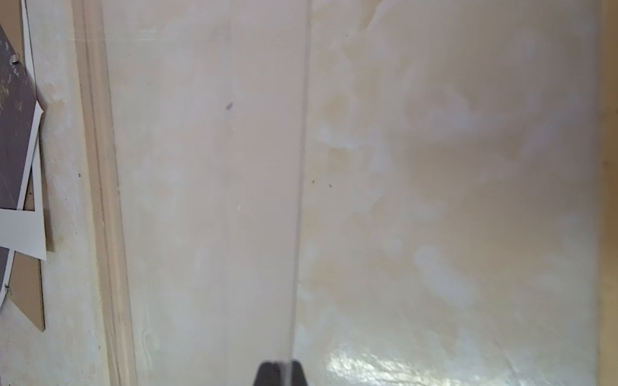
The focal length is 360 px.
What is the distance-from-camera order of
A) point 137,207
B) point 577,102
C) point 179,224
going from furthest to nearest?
point 137,207
point 179,224
point 577,102

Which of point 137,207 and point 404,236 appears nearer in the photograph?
point 404,236

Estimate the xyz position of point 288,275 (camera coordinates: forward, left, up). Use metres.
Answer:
(0.193, 0.012, -0.040)

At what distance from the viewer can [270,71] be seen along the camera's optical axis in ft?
0.599

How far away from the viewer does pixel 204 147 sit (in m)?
0.217

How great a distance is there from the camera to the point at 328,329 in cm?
18.3

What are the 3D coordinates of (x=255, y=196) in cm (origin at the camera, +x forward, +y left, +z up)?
(19.9, 3.0, -0.2)

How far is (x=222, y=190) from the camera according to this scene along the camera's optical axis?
21.3 cm

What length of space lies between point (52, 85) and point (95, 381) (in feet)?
0.918

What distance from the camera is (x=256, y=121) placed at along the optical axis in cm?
19.2

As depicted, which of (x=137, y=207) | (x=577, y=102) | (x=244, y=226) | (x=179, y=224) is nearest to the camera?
(x=577, y=102)

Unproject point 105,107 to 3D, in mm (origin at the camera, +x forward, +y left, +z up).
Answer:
(281, 168, 66)

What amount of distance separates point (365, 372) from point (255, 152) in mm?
114

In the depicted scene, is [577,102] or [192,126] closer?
[577,102]

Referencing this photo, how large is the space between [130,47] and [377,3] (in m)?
0.189

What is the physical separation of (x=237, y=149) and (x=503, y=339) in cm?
14.6

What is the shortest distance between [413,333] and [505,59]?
0.105 m

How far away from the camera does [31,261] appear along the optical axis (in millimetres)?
417

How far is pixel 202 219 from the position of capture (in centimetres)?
22.7

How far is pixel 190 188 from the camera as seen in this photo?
9.05 inches

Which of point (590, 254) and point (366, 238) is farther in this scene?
point (366, 238)

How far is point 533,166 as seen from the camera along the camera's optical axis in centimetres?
12.7

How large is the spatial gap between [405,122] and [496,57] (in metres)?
0.036
